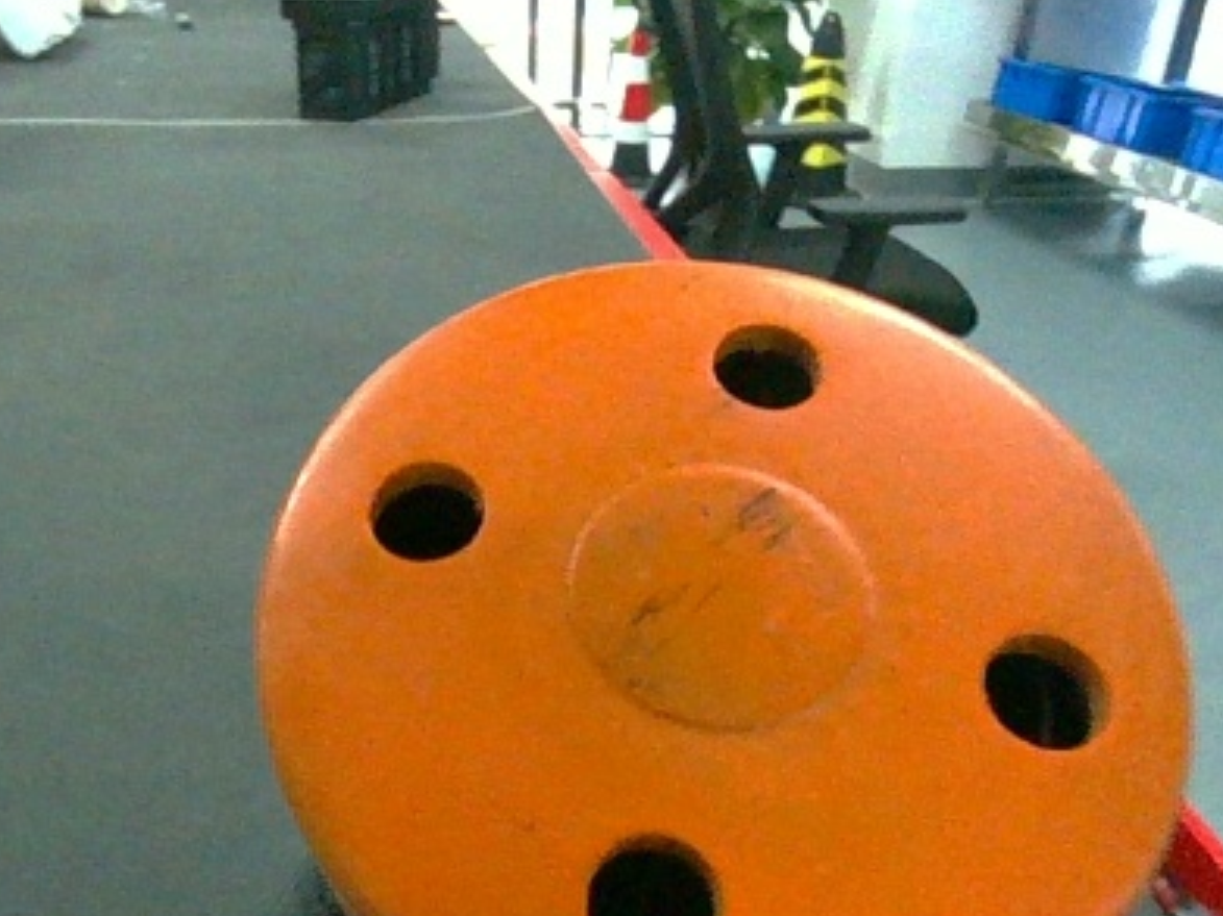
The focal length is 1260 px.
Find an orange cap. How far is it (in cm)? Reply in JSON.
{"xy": [727, 676], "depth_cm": 6.2}
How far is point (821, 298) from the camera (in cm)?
7.1
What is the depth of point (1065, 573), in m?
0.066
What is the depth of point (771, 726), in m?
0.062
